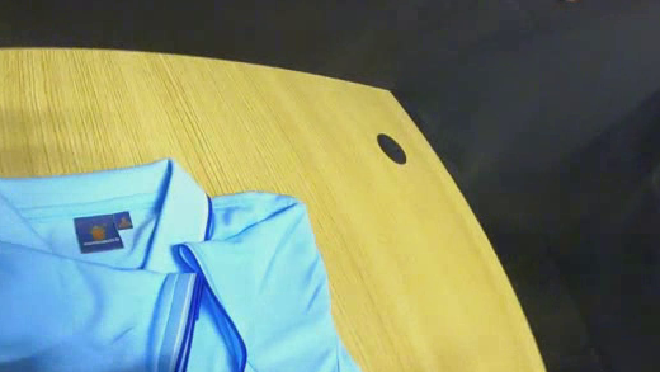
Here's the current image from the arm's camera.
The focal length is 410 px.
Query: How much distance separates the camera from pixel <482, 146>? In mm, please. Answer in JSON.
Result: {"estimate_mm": 639}
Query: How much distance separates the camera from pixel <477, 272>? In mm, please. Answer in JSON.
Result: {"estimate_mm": 532}
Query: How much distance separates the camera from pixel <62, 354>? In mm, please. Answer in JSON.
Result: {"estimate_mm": 159}
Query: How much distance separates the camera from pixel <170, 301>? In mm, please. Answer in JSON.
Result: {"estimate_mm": 216}
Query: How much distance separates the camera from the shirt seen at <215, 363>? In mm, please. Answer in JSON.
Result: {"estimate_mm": 223}
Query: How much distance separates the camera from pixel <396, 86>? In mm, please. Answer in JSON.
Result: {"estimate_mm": 644}
